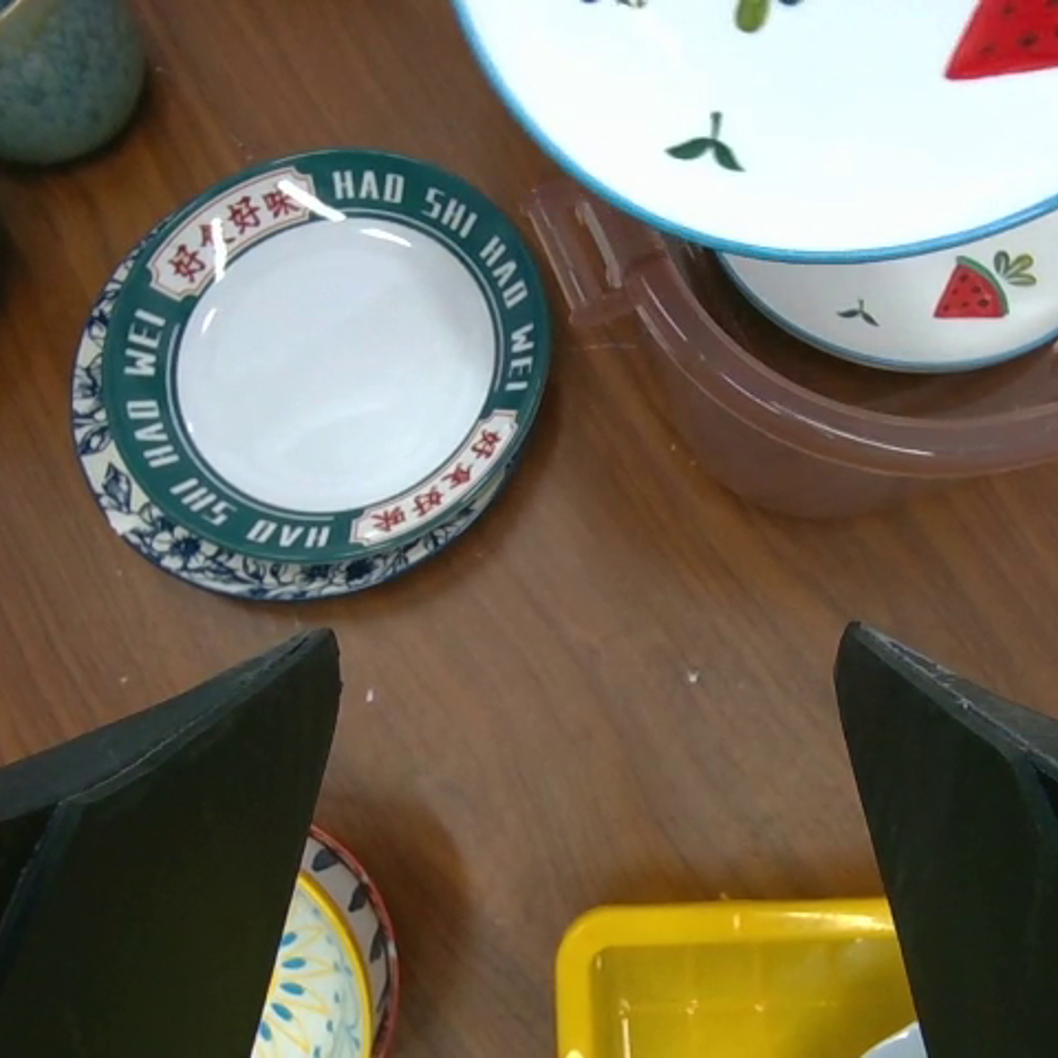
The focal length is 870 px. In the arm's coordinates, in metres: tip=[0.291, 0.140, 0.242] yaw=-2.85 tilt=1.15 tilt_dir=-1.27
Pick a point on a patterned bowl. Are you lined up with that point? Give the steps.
Patterned bowl: at (318, 1008)
Going straight down, the gripper lands at: (601, 732)
Offset right in the picture ≈ -0.100 m
Offset up in the picture ≈ -0.099 m
Picture right, in the arm's axes = (cos(yaw), sin(yaw)) = (cos(-2.85), sin(-2.85)) = (-0.958, -0.287)
Picture up, in the arm's axes = (-sin(yaw), cos(yaw)) = (0.287, -0.958)
Move = offset right × picture right + offset up × picture up = -0.100 × (-0.958, -0.287) + (-0.099) × (0.287, -0.958) = (0.067, 0.124) m
New position = tip + move = (0.291, 0.140) + (0.067, 0.124) = (0.358, 0.264) m
Distance to move = √(0.067² + 0.124²) = 0.141 m
Lined up (within 0.02 m)? 0.141 ≥ 0.02, so no
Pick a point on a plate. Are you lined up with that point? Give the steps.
Plate: at (327, 336)
Going straight down, the gripper lands at: (601, 732)
Offset right in the picture ≈ -0.127 m
Offset up in the picture ≈ 0.179 m
Picture right, in the arm's axes = (cos(yaw), sin(yaw)) = (cos(-2.85), sin(-2.85)) = (-0.958, -0.287)
Picture up, in the arm's axes = (-sin(yaw), cos(yaw)) = (0.287, -0.958)
Move = offset right × picture right + offset up × picture up = -0.127 × (-0.958, -0.287) + 0.179 × (0.287, -0.958) = (0.173, -0.135) m
New position = tip + move = (0.291, 0.140) + (0.173, -0.135) = (0.464, 0.005) m
Distance to move = √(0.173² + (-0.135)²) = 0.219 m
Lined up (within 0.02 m)? 0.219 ≥ 0.02, so no
